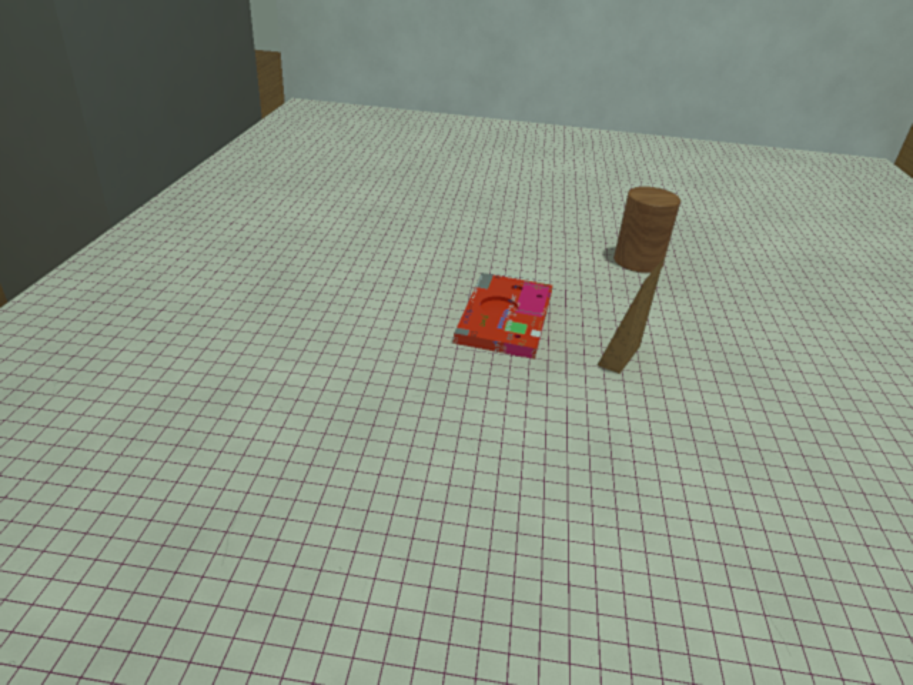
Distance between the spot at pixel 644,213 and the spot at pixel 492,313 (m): 0.163
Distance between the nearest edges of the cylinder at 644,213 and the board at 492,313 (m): 0.089
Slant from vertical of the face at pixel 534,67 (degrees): 0
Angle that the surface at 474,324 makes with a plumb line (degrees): 90
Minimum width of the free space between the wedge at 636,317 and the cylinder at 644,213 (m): 0.114
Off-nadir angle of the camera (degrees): 56
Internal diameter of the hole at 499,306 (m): 0.029
